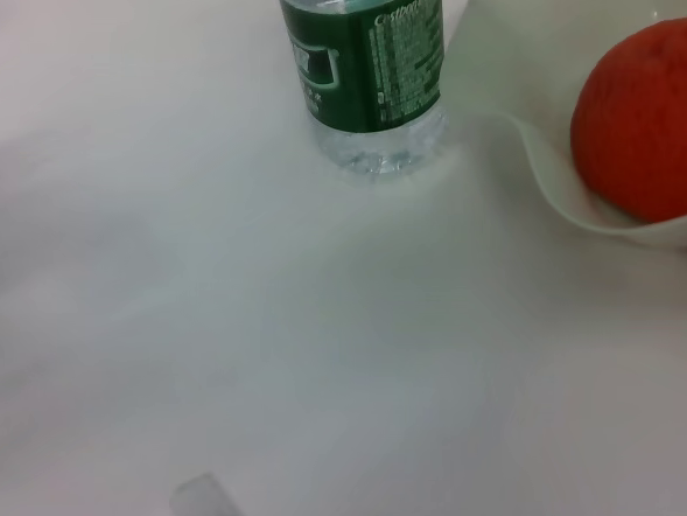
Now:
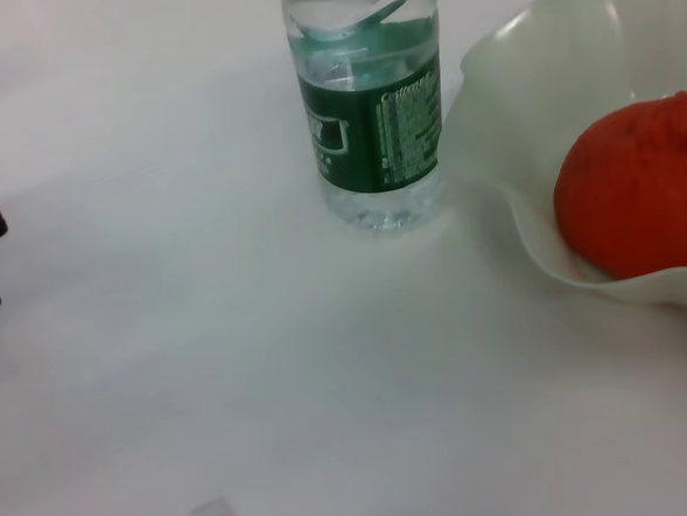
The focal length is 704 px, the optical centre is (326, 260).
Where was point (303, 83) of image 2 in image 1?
[286, 6]
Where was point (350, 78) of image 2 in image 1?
[341, 1]
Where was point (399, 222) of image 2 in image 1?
[398, 165]
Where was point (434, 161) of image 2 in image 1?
[436, 94]
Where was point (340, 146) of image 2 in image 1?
[329, 80]
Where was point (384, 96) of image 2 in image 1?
[378, 19]
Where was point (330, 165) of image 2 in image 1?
[320, 102]
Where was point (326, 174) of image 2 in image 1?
[315, 113]
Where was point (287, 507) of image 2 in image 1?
[280, 482]
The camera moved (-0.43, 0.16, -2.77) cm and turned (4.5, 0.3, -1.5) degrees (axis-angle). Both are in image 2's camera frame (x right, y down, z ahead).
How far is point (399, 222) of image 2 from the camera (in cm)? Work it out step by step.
Match in image 1: (398, 165)
Lens distortion: small
Without the rotation = (398, 165) rotated by (-4.5, -0.3, 1.5) degrees = (395, 223)
Parallax in x = 395 − 399 = -4 px, too small to triangulate
Depth ≈ 32.4 cm
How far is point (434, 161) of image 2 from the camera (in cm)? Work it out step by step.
Match in image 1: (436, 94)
Lens distortion: small
Without the rotation = (436, 94) rotated by (-4.5, -0.3, 1.5) degrees = (434, 154)
Parallax in y = 154 − 161 = -7 px, too small to triangulate
Depth ≈ 30.8 cm
